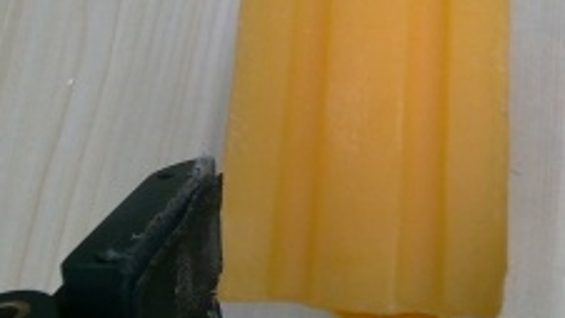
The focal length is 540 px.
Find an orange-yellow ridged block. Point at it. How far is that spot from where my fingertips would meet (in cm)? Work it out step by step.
Where the fingertips would meet: at (406, 194), depth ≈ 11.4 cm
Orange-yellow ridged block: at (366, 161), depth ≈ 13.1 cm
Forward = object depth - fingertip depth = 13.1 - 11.4 = 1.7 cm
Right of the fingertips ≈ -0.8 cm
Down from the fingertips ≈ -0.7 cm
Total distance = sqrt(forward^2 + right^2 + down^2) = sqrt(1.7^2 + (-0.8)^2 + (-0.7)^2) = 2.0 cm
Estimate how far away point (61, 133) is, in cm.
23.9
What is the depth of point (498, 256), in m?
0.125
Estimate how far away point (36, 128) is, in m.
0.241
